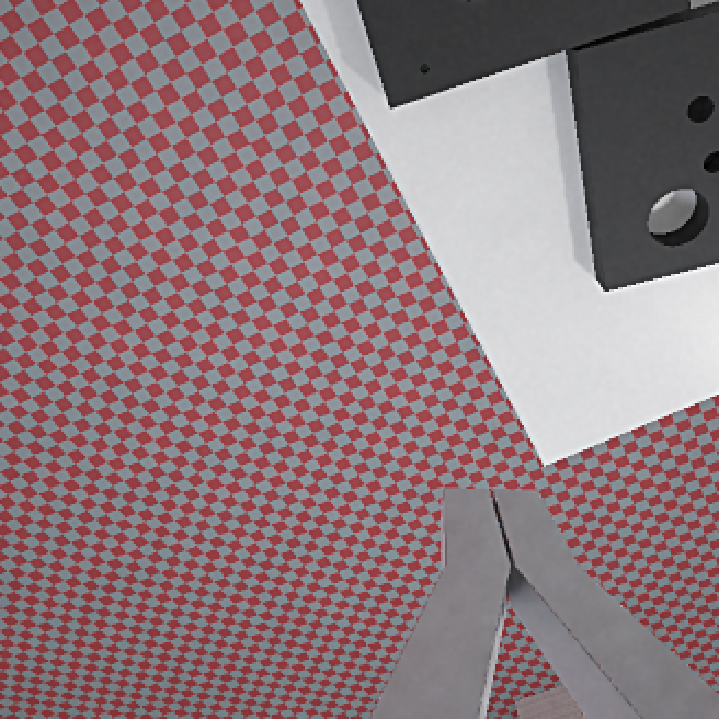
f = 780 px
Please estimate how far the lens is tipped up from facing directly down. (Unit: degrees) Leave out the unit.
33

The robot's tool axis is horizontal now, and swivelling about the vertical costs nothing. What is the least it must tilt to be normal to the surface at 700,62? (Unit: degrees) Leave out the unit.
90

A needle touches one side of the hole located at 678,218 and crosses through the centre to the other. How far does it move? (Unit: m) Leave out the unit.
0.035

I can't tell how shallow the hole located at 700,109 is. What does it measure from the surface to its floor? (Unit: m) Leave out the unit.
0.011

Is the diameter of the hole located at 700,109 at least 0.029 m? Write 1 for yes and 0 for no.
0

